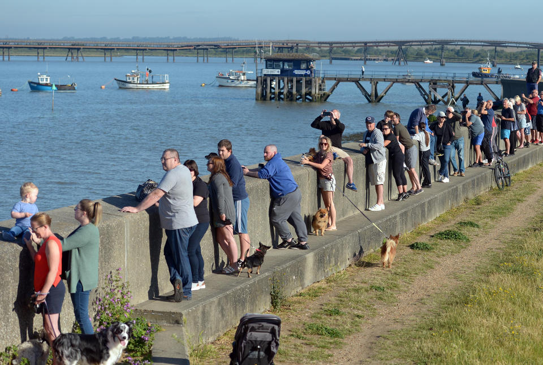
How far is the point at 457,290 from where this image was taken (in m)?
15.6

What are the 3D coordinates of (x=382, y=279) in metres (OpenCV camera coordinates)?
(1.45, 1.28, 16.41)

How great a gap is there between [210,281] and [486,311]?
118 inches

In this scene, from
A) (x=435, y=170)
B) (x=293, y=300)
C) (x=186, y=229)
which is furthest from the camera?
(x=435, y=170)

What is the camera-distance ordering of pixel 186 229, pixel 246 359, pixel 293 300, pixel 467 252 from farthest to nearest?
pixel 467 252, pixel 293 300, pixel 186 229, pixel 246 359

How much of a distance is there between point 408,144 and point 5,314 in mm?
13299

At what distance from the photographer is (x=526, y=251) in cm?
1832

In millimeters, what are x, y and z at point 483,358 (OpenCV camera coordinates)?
(1912, 1590, 11277)

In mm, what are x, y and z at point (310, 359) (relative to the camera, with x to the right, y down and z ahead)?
(362, 1656, 11666)

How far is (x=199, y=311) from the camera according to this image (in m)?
12.0

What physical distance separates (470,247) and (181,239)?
8.35m

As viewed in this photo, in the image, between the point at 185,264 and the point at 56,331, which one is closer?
the point at 56,331

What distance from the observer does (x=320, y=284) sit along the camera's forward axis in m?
16.1

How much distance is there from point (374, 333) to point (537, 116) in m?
25.1

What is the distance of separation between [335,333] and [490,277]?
12.9ft

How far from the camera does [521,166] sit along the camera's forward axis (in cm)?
3346

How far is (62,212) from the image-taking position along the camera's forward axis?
1202 cm

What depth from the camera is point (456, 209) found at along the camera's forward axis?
2485 centimetres

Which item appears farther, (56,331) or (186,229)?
(186,229)

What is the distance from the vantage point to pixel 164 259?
42.6ft

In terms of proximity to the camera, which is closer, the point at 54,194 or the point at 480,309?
the point at 480,309

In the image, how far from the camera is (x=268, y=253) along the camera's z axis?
52.0 feet

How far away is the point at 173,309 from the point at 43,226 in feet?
7.82
